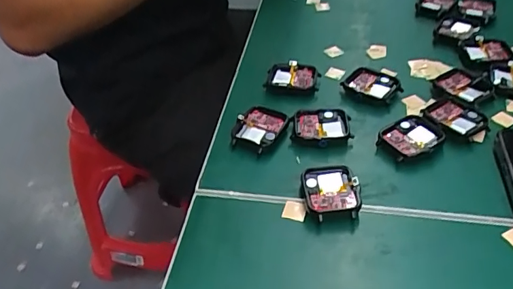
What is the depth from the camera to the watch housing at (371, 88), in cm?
41.8
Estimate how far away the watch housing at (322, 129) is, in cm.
38.5
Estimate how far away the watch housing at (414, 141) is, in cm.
37.0
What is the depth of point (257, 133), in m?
0.379
